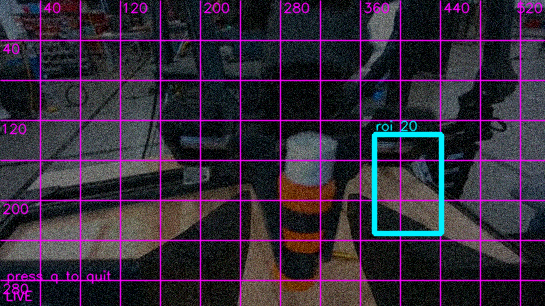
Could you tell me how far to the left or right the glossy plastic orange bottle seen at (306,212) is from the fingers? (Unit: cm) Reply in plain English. Should be 0.7 cm to the right.
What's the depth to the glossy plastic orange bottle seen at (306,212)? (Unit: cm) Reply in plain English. The glossy plastic orange bottle seen at (306,212) sits about 15.1 cm away.
